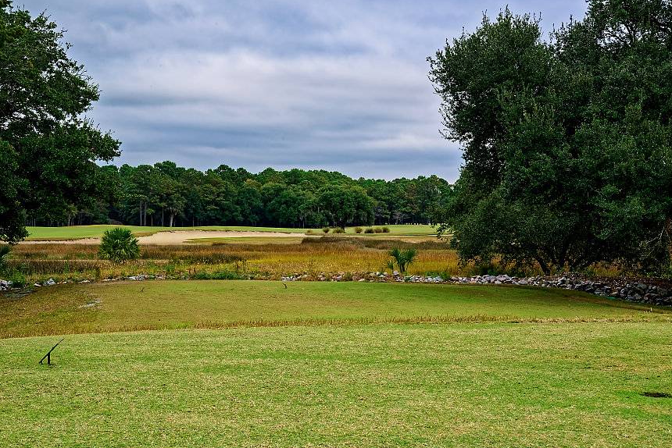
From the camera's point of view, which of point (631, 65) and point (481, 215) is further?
point (481, 215)

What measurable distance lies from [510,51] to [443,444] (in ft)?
64.9

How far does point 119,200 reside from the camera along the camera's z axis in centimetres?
2611

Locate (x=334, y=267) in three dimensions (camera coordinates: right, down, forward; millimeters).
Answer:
(-101, 2338, 31382)

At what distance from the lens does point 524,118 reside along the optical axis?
19.6 m

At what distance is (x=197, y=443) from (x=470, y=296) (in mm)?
14812

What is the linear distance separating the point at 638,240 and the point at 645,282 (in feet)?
25.7

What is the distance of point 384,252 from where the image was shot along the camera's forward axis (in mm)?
40608

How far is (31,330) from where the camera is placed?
13033 millimetres

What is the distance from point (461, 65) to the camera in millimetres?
22059

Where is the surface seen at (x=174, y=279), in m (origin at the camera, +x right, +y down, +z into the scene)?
(-6.82, 2.33, 24.67)

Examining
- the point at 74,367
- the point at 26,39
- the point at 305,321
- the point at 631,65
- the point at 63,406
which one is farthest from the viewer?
the point at 26,39

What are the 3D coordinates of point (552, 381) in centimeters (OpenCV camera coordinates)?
(238, 173, 638)

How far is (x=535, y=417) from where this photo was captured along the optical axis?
506 cm

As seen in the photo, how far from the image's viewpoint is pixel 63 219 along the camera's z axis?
77.5ft

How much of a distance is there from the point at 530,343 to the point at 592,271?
74.9 feet

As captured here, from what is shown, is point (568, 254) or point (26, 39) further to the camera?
point (568, 254)

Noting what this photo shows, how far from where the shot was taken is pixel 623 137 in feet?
54.1

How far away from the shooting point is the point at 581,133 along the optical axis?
18178 millimetres

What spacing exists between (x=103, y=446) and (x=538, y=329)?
311 inches

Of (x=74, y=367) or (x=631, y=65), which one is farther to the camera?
(x=631, y=65)

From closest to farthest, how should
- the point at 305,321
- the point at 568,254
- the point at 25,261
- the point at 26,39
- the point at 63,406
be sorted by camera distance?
the point at 63,406, the point at 305,321, the point at 26,39, the point at 568,254, the point at 25,261

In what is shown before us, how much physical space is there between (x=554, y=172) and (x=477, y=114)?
16.6 feet
